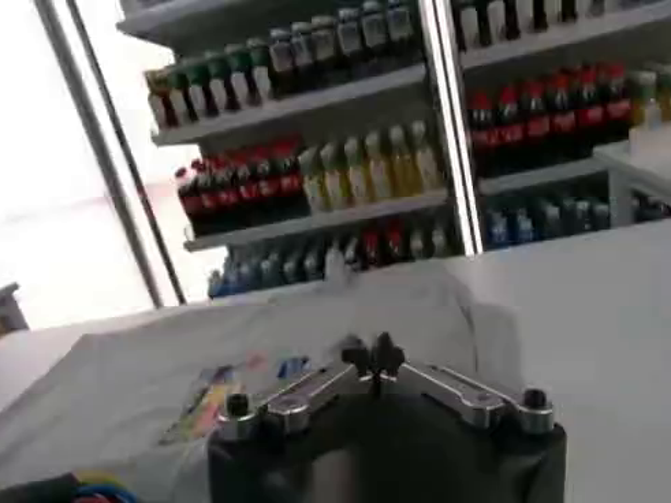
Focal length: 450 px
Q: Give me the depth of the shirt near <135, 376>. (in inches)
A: 21.3 in
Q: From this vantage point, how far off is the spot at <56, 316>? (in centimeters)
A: 265.2 cm
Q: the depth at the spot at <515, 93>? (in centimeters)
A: 127.1 cm
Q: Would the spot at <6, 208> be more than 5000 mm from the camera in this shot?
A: no
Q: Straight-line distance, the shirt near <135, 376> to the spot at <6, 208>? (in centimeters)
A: 247.7 cm
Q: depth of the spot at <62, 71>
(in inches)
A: 83.5 in
